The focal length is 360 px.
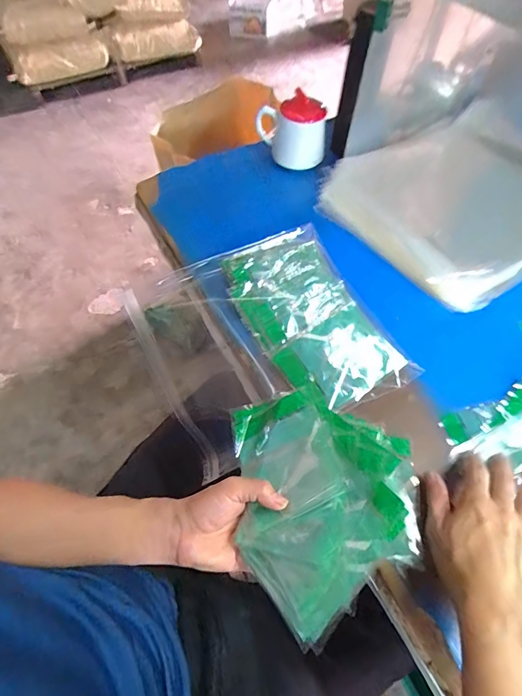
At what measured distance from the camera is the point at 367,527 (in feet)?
1.087

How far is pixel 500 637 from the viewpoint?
0.278 meters

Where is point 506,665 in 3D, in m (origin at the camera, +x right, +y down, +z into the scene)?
(0.181, 0.234, 0.267)

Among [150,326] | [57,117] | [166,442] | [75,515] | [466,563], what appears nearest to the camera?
[466,563]

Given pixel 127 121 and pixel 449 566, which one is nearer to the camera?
pixel 449 566

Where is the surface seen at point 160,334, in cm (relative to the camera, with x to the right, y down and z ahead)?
(-36.9, -4.8, 133.2)

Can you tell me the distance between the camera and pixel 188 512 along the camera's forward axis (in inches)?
14.34

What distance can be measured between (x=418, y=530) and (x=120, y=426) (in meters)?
1.023

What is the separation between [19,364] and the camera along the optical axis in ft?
4.318

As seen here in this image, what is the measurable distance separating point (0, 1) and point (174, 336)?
6.102 feet

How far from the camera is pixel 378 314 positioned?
1.975 ft

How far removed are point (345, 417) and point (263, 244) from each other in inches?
11.45

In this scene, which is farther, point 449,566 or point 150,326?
point 150,326

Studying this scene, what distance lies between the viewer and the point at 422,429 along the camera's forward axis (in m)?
0.440

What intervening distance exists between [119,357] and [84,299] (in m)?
0.296

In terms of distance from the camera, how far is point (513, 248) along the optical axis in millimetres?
933

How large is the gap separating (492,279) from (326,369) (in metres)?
0.284

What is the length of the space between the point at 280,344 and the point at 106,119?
197.1 cm

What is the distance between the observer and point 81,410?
1169 mm

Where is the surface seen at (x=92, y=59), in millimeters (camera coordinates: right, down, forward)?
(-750, -1283, 1617)

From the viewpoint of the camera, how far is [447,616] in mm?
343

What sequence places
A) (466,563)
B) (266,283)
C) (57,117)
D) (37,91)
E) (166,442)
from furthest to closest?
(37,91), (57,117), (166,442), (266,283), (466,563)

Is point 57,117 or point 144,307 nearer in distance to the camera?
point 144,307
